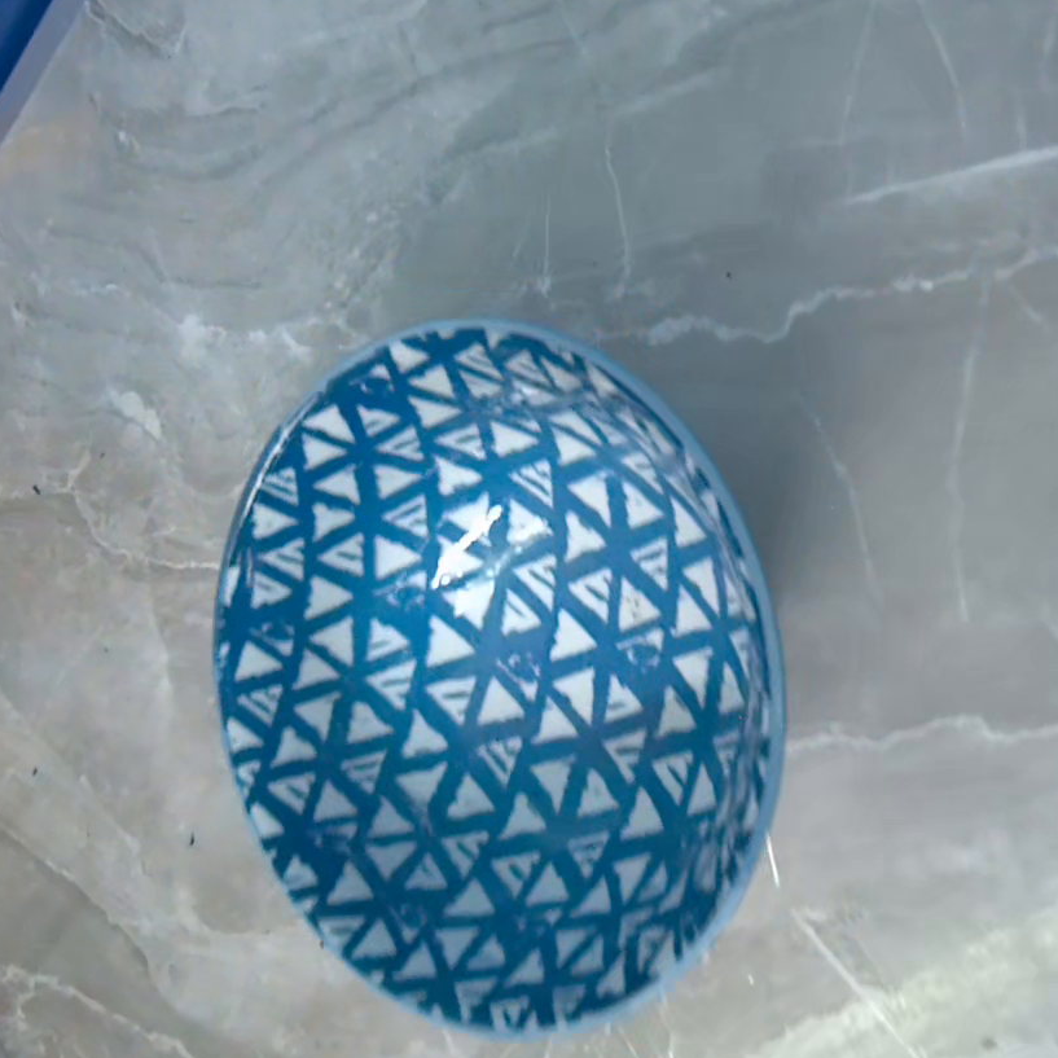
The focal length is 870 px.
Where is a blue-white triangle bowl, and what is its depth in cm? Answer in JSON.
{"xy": [496, 677], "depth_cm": 20.2}
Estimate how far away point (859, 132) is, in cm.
17.2
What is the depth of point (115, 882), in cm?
28.1
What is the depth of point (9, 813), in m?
0.300
